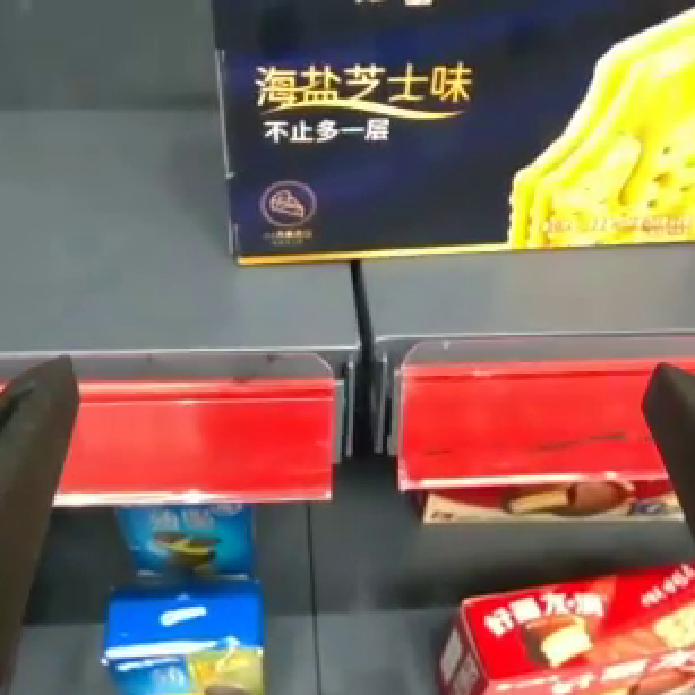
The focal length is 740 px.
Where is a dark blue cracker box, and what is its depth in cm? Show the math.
Pixel: (184, 632)
Edges: (104, 654), (261, 648)
Apparent size = √((261 − 104)² + (654 − 648)²) = 157 px
Actual size ≈ 9.5 cm
Distance from the camera = focal length × actual size ÷ apparent size = 740 × 9.5 ÷ 157 = 44.8 cm
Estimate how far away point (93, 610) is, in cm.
58.1
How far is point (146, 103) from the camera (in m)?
0.31
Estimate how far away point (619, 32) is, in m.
0.20
